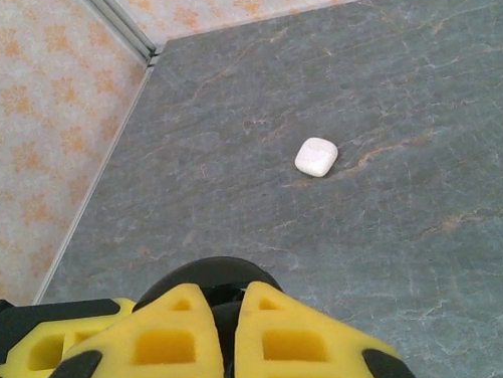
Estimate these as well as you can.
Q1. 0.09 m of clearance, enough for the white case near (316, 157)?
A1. yes

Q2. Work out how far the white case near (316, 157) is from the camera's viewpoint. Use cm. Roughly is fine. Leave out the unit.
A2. 46

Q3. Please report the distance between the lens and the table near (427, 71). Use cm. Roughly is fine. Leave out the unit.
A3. 46

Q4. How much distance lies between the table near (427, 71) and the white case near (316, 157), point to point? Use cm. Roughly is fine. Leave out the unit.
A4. 17

